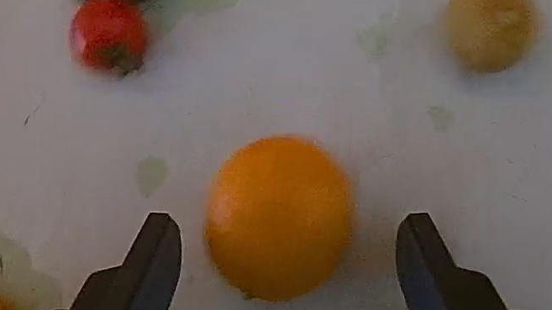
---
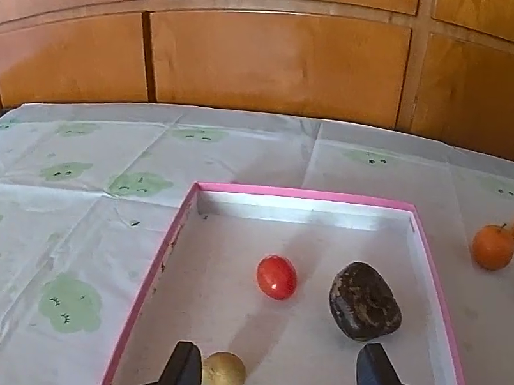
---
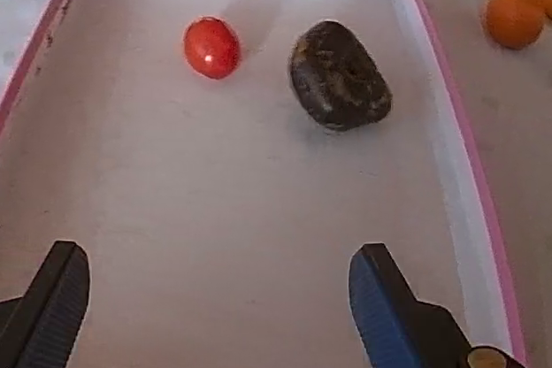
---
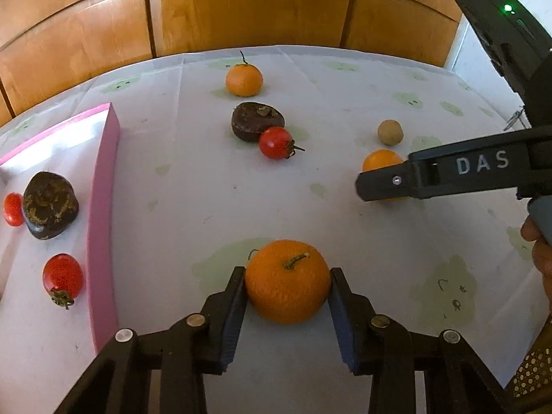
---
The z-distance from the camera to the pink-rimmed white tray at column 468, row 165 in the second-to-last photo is 0.199 m.
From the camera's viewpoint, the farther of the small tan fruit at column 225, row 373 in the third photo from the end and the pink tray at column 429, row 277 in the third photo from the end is the pink tray.
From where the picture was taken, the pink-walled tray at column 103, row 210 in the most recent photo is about 0.124 m away.
